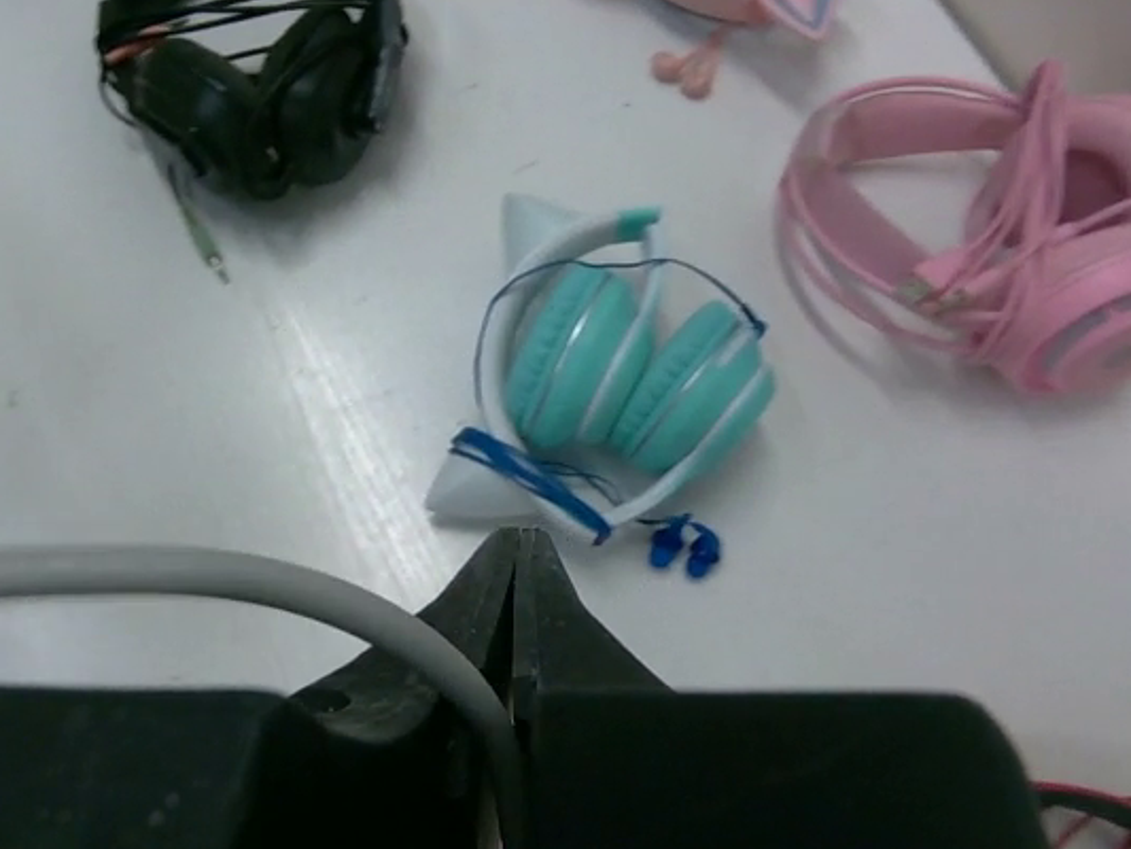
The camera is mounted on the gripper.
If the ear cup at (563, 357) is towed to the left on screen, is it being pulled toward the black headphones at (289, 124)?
yes
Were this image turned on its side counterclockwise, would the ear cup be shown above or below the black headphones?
above
